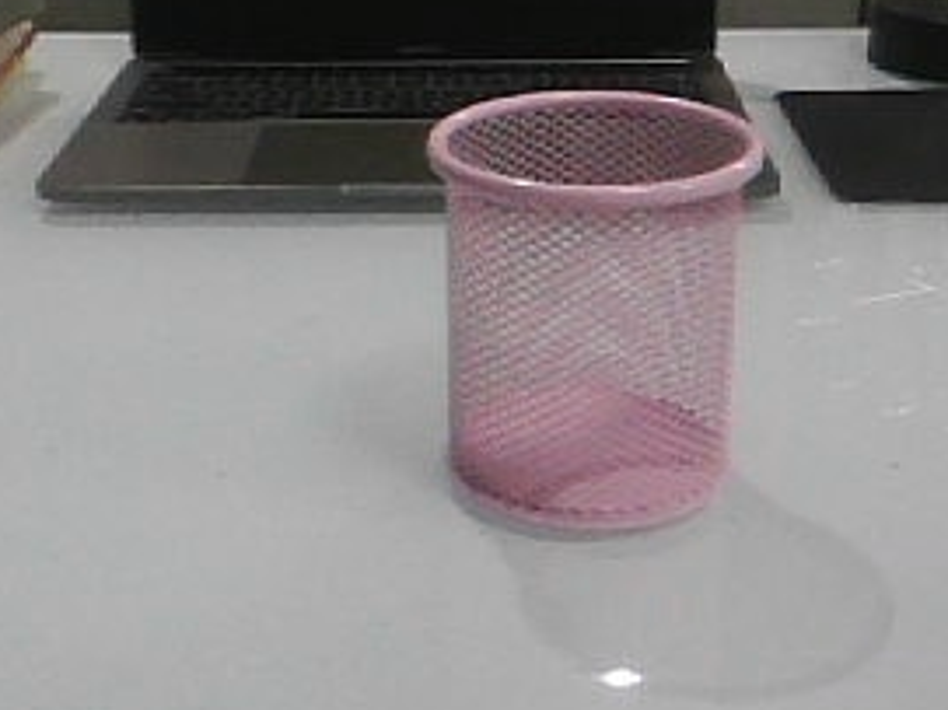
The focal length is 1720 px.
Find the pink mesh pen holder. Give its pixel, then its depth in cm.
(592, 236), 42.7 cm
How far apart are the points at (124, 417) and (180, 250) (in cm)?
14.1
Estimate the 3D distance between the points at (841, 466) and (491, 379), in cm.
11.6
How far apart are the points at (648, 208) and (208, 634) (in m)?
0.151
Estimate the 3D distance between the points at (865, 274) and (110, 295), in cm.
27.9
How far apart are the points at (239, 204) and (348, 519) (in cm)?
25.2
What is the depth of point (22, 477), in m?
0.498
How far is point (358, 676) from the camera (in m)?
0.409
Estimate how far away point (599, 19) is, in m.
0.879
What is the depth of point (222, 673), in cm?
41.1
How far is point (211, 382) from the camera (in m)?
0.560
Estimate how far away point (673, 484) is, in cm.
46.3
